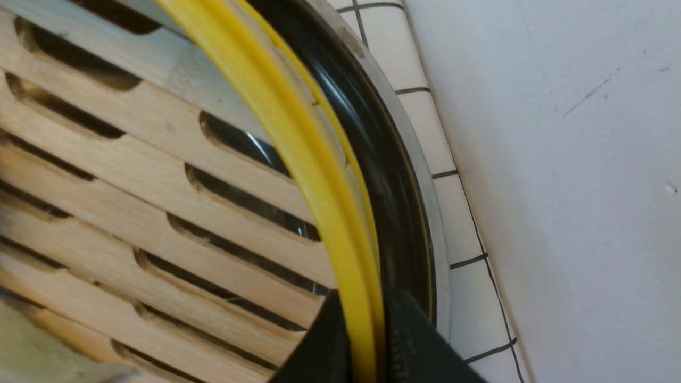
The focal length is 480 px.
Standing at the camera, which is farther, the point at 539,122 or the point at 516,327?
the point at 516,327

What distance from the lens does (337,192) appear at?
78 mm

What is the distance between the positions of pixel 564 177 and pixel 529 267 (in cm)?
5.7

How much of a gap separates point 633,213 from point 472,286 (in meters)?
0.087

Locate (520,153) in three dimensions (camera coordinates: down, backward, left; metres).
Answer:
(-0.022, -0.228, -0.080)

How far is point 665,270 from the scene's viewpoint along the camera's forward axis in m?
0.179

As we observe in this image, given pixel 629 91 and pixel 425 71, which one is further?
pixel 425 71

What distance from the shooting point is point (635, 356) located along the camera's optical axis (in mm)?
204

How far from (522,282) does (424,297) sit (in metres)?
0.108

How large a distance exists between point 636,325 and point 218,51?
0.662 ft

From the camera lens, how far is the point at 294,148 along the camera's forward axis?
7.4 cm

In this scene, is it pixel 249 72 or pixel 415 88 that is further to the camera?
pixel 415 88

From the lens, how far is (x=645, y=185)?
176 mm

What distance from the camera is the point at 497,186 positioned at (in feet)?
0.811

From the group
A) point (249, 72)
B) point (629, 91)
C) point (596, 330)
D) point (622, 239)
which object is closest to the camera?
point (249, 72)

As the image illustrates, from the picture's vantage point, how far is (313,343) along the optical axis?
0.089m

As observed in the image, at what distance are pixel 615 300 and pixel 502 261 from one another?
5.9 centimetres

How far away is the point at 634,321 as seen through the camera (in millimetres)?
199

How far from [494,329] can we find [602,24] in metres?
0.149

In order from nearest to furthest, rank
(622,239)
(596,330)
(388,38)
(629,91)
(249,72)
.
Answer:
(249,72) → (629,91) → (622,239) → (596,330) → (388,38)

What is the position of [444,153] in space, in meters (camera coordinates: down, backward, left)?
(-0.024, -0.252, -0.049)

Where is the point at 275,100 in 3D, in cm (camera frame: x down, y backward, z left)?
(-1.5, -7.2, 1.1)

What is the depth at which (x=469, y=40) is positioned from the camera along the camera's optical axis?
23.2 centimetres
